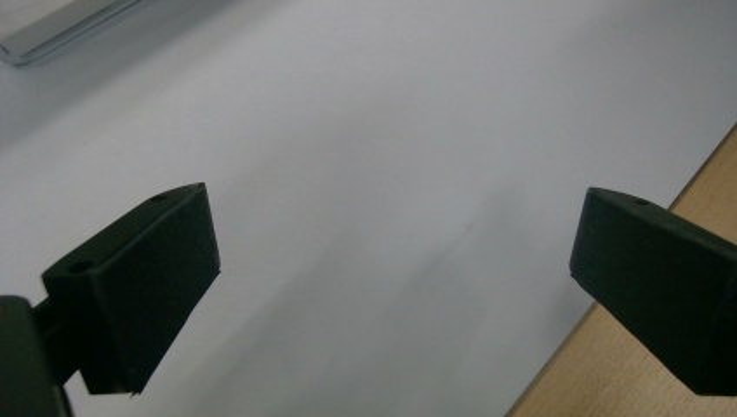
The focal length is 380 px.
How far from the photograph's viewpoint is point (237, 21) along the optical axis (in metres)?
0.19

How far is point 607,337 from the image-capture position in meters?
0.12

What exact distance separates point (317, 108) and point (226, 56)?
0.06 metres

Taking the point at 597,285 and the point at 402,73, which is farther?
the point at 402,73

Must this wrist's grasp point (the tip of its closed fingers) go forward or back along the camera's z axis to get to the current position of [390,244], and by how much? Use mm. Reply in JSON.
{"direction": "forward", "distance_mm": 21}

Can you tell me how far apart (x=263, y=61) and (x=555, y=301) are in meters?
0.16

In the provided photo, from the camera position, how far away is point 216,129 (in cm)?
15.9

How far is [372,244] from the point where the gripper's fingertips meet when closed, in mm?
25

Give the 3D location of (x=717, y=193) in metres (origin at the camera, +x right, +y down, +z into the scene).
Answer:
(0.125, -0.005, 0.135)

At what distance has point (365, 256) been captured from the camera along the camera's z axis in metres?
0.13

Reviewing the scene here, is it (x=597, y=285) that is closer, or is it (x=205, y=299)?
(x=597, y=285)

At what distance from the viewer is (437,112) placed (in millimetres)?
157

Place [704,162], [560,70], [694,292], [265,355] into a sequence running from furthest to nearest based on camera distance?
[560,70]
[704,162]
[265,355]
[694,292]

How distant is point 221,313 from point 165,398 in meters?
0.03

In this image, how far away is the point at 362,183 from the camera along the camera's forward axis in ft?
0.47

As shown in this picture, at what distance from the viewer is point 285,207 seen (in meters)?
0.14

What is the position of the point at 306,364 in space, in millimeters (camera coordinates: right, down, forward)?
(-19, 48, 117)

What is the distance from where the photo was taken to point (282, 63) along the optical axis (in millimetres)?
174

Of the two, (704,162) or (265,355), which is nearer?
(265,355)

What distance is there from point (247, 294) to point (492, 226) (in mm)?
88

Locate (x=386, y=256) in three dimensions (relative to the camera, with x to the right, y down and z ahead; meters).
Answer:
(0.006, 0.016, 0.131)

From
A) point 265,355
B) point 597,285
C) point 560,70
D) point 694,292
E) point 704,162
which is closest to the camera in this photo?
point 694,292

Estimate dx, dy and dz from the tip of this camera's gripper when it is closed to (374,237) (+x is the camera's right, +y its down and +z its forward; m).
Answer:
(-0.008, 0.008, 0.023)

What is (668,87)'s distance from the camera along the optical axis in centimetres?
15.6

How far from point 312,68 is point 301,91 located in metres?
0.01

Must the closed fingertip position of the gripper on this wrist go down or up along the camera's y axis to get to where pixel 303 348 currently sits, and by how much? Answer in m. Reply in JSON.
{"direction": "down", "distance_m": 0.042}

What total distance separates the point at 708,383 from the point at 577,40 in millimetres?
154
